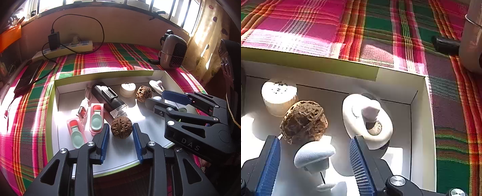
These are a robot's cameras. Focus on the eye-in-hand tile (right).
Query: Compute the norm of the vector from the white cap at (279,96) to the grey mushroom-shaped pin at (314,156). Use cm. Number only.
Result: 5.4
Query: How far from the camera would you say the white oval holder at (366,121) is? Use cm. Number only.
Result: 13.7
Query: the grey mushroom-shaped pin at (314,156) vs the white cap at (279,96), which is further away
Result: white cap
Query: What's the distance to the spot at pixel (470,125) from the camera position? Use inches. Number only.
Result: 7.0
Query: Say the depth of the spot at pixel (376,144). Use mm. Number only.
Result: 138
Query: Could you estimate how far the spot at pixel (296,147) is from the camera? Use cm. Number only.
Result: 13.7
